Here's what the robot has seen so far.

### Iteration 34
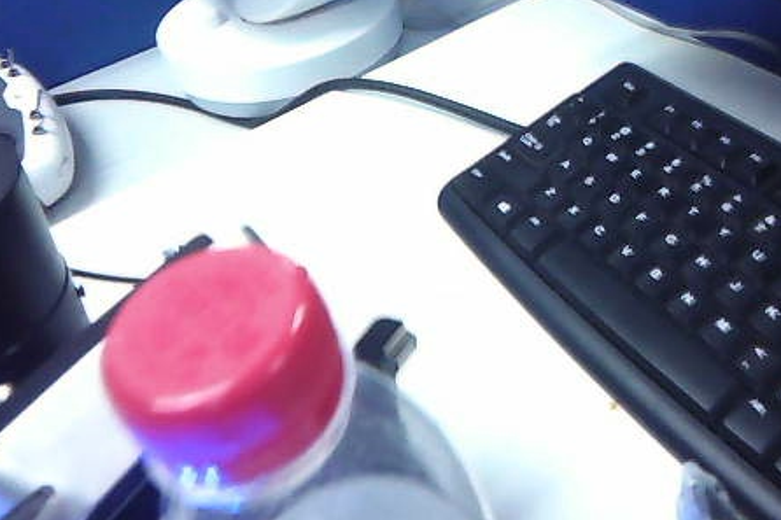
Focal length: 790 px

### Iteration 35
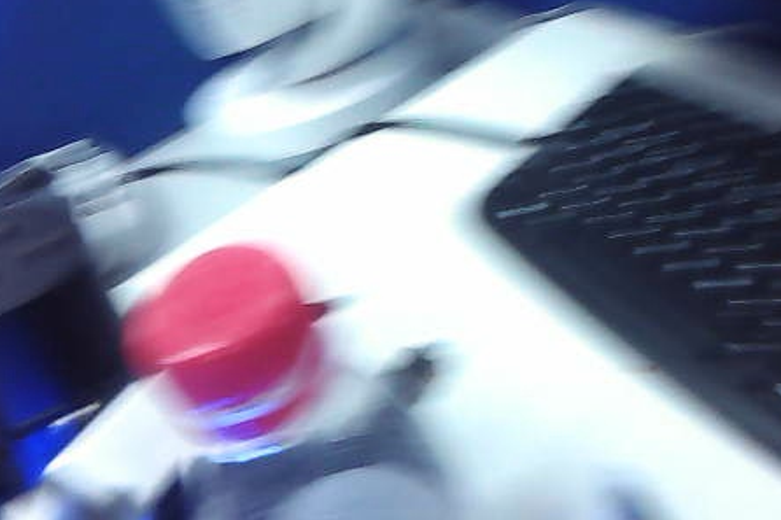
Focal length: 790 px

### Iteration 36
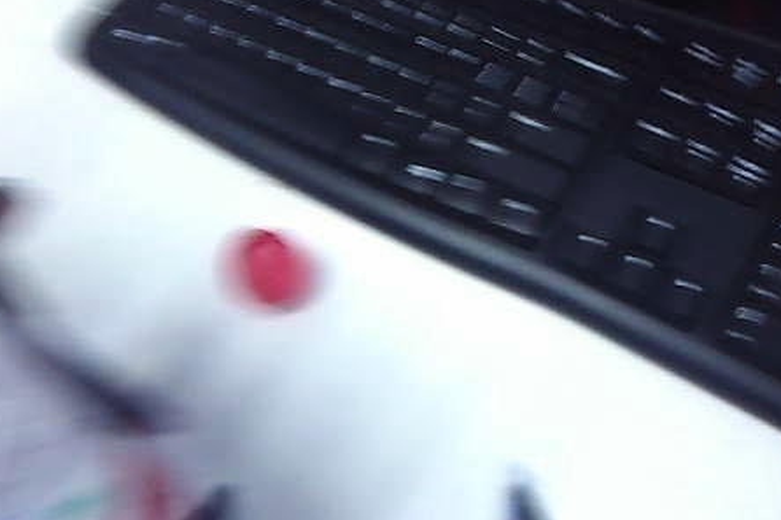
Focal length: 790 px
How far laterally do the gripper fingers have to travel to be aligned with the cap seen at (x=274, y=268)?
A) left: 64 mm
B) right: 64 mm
A
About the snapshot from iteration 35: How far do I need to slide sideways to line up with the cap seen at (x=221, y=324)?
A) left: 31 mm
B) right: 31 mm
A
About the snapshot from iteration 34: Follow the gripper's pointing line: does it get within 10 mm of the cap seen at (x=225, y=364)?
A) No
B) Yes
A
